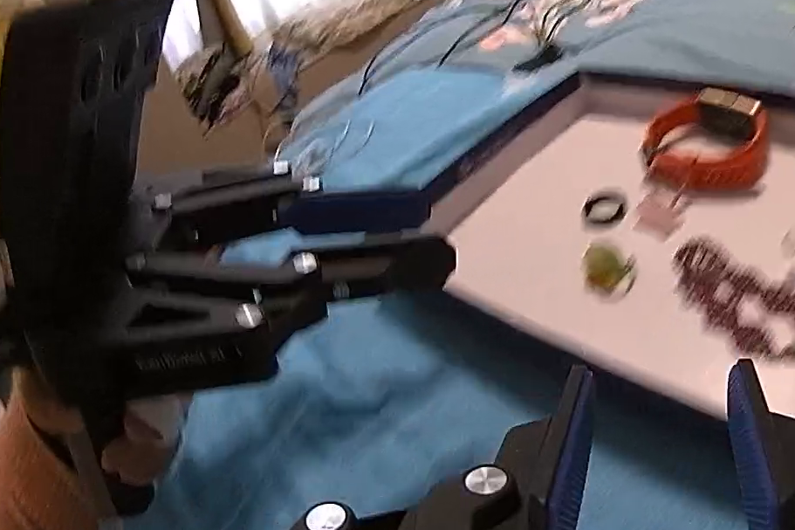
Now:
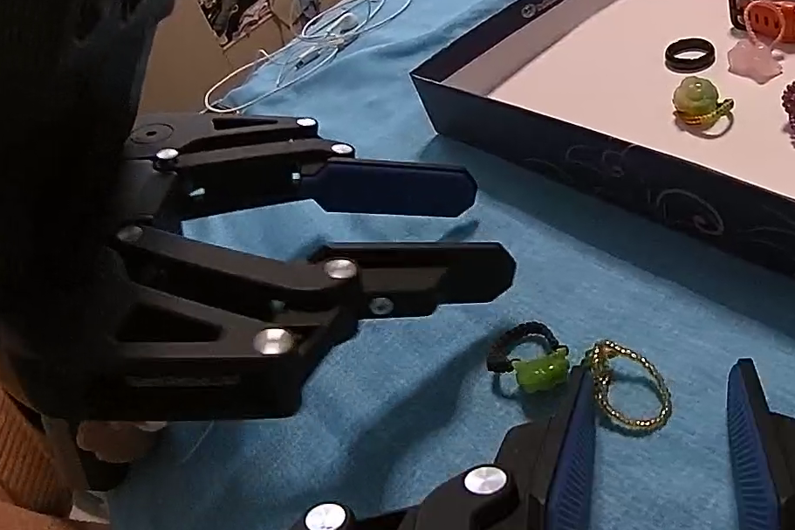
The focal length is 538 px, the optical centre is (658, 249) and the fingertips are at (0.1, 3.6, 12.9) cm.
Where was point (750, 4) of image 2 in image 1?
[655, 159]
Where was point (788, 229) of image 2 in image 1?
[663, 397]
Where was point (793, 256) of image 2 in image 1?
[670, 416]
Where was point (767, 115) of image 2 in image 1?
[662, 275]
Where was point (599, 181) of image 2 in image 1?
[514, 349]
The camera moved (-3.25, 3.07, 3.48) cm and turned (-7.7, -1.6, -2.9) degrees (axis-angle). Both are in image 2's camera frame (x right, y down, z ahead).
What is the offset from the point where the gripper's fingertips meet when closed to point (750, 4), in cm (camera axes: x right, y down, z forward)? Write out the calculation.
In image 1: (655, 159)
Lens distortion: too large to triangulate
Depth by eye ~ 22.8 cm
Right of the camera ~ 4.2 cm
Down from the camera ~ -11.3 cm
From the fingertips = (right, down, depth) - fingertips = (4.2, -11.3, 22.8) - (0.1, 3.6, 12.9) = (4.1, -14.9, 9.9) cm
Between the fingers? no
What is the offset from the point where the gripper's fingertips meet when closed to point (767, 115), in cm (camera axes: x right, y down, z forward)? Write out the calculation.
In image 1: (662, 275)
Lens distortion: small
Corrected for the turn = (662, 275) rotated by (7.7, 1.6, 2.9) degrees = (678, 203)
Disparity in x = 678 - 767 = -89 px
Pixels from centre = 678 - 658 = 20 px
Depth = (focal length * move right - pixels from centre * move ahead) / disparity = (538 * (-3.25) - 20 * 3.48) / (-89) = (-1748.5 - 69.6) / (-89) = -1818.1 / (-89) = 20.4 cm
Right of the camera ~ 4.3 cm
Down from the camera ~ -5.3 cm
From the fingertips = (right, down, depth) - fingertips = (4.3, -5.3, 20.4) - (0.1, 3.6, 12.9) = (4.2, -8.9, 7.5) cm
Between the fingers? no
